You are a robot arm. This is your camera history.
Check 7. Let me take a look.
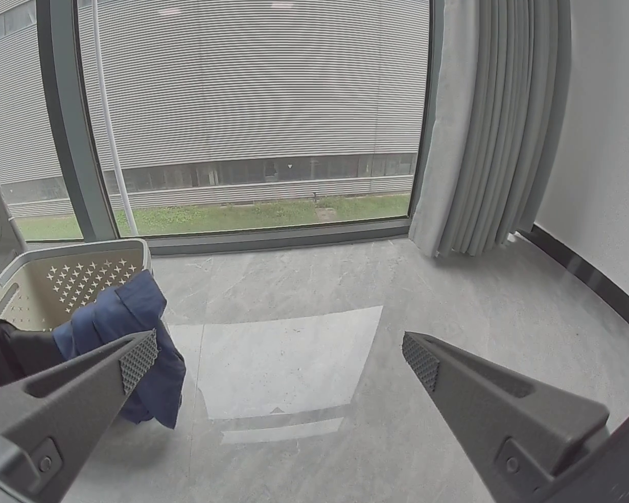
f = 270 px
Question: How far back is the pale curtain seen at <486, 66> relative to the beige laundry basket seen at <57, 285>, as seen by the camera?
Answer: 187 mm

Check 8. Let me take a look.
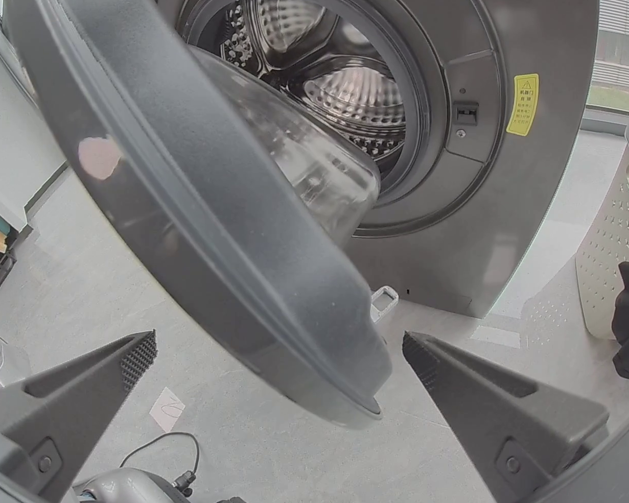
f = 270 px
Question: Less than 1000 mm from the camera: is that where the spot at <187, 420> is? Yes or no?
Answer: yes

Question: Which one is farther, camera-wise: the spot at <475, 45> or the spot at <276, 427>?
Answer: the spot at <276, 427>

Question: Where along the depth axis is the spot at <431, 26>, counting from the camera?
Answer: 140 mm

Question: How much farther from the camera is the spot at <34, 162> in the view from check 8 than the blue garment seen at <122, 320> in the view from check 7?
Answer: 1423 mm

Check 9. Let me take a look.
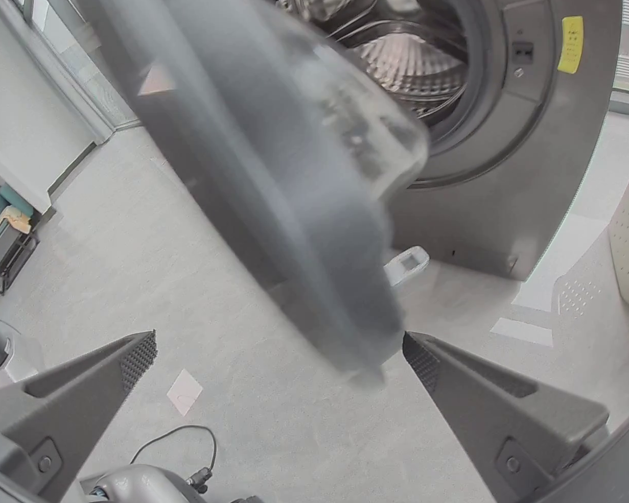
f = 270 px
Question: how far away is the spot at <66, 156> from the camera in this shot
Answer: 2104 mm

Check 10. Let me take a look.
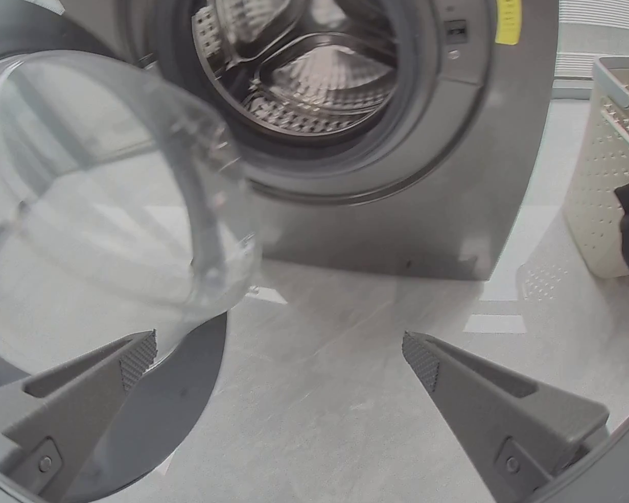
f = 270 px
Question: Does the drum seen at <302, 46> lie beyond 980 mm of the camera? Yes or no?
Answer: no

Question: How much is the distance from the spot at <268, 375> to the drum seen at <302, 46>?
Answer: 685 mm

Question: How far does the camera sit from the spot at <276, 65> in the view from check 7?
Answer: 804 mm

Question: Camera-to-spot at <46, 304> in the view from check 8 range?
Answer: 989 mm

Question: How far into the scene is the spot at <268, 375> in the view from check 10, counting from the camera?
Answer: 533 mm

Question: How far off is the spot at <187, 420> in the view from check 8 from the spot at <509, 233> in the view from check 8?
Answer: 745 mm

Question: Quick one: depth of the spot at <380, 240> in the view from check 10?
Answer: 459 mm

